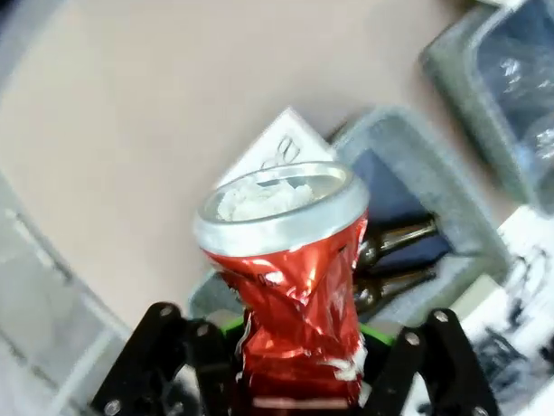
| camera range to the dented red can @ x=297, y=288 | 8.7 cm. |
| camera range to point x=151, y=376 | 8.7 cm. |
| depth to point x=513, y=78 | 30.6 cm. |
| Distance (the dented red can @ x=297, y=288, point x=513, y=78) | 40.4 cm. |
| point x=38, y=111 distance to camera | 34.2 cm. |
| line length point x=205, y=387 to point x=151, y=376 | 2.0 cm. |
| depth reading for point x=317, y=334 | 9.1 cm. |
